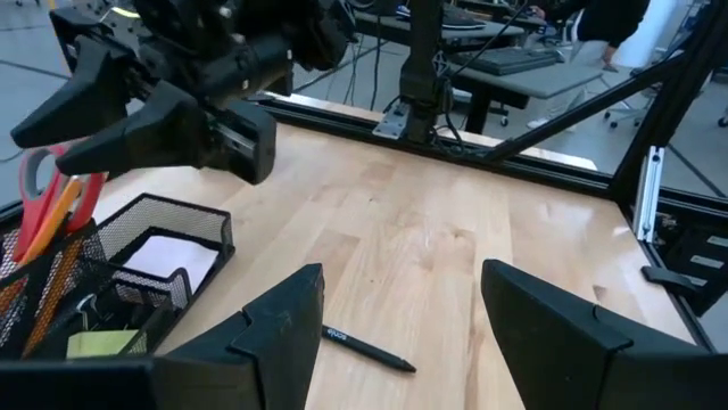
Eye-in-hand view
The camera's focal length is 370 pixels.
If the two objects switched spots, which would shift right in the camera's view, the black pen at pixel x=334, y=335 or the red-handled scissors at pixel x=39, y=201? the red-handled scissors
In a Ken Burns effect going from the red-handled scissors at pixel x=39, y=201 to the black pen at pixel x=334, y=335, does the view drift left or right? right
